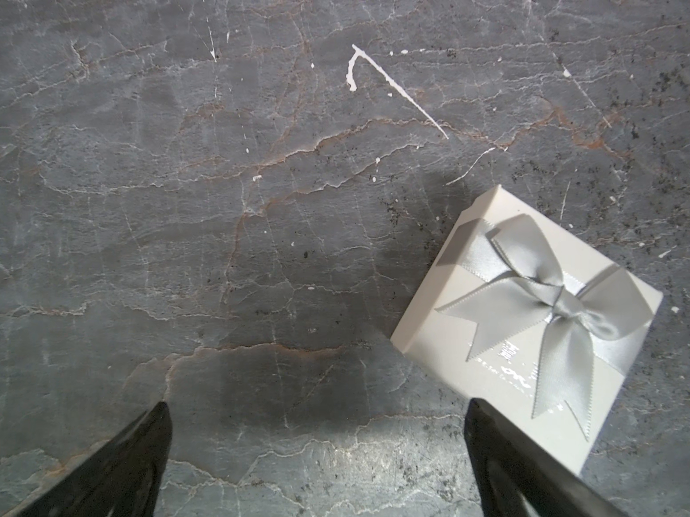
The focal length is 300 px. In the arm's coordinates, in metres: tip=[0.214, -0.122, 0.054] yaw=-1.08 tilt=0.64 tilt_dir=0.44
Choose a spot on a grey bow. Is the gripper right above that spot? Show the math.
Grey bow: pixel (599, 320)
Where the gripper would land: (315, 385)
Offset right in the image ≈ 0.102 m
Offset up in the image ≈ 0.029 m
Image right, in the arm's axes = (cos(yaw), sin(yaw)) = (cos(-1.08), sin(-1.08)) = (0.471, -0.882)
Image up, in the arm's axes = (-sin(yaw), cos(yaw)) = (0.882, 0.471)
Move = offset right × image right + offset up × image up = 0.102 × (0.471, -0.882) + 0.029 × (0.882, 0.471) = (0.074, -0.076) m
Goal = tip + move = (0.214, -0.122) + (0.074, -0.076) = (0.288, -0.198) m
Length of the move = √(0.074² + (-0.076)²) = 0.106 m
Lined up (within 0.02 m)? 0.106 ≥ 0.02, so no
